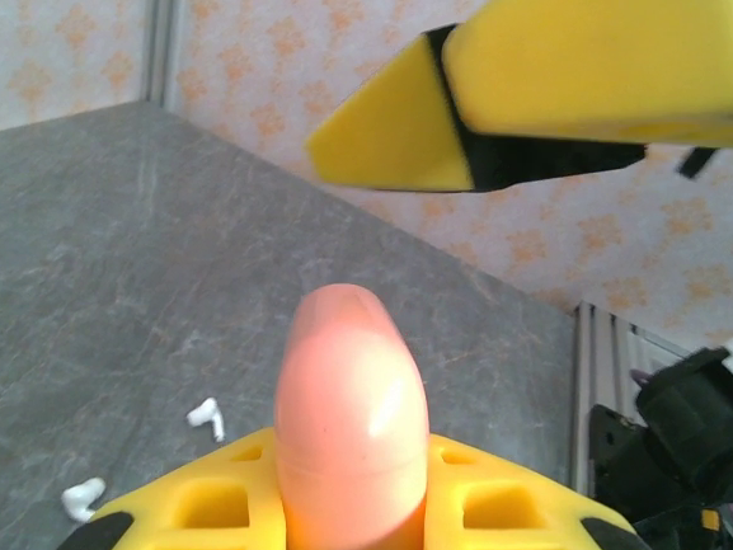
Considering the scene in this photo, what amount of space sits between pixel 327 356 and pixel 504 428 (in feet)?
1.421

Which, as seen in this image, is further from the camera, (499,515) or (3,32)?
(3,32)

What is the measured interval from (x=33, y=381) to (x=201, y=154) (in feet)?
1.353

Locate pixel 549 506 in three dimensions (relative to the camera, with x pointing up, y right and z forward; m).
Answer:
(-0.030, 0.023, 0.064)

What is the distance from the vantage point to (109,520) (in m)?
0.060

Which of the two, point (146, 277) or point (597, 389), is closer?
point (146, 277)

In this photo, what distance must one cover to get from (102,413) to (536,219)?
557 mm

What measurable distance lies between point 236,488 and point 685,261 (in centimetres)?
70.1

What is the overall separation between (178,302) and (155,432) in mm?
136

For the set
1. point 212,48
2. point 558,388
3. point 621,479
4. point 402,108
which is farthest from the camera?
point 212,48

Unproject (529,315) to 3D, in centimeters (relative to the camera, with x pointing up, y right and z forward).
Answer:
(-5.0, 20.0, 62.3)

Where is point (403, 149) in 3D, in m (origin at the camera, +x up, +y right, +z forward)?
(0.041, 0.012, 0.165)

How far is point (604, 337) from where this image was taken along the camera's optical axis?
64.3 centimetres

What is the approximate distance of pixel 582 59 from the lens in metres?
0.066

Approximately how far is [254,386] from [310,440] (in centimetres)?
35.6

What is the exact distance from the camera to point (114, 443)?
0.323m

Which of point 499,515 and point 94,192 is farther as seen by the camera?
point 94,192

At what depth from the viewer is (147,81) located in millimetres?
769

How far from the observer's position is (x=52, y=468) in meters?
0.299

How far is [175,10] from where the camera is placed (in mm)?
718

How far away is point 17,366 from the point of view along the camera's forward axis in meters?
0.343

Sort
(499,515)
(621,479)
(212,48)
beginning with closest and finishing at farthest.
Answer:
(499,515), (621,479), (212,48)

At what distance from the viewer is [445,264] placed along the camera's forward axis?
2.155 ft
